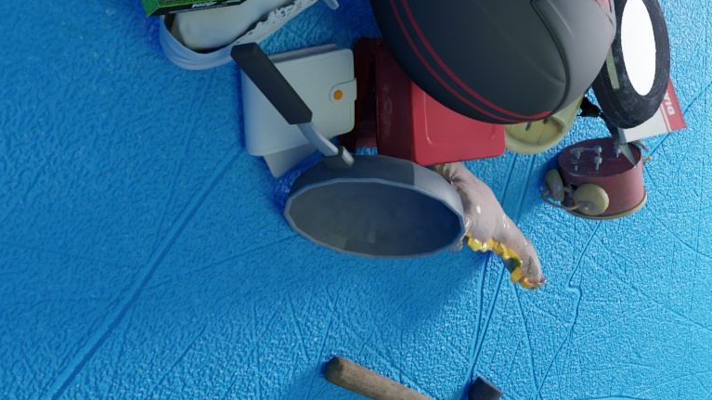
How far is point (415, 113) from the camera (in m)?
0.83
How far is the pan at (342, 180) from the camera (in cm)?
76.9
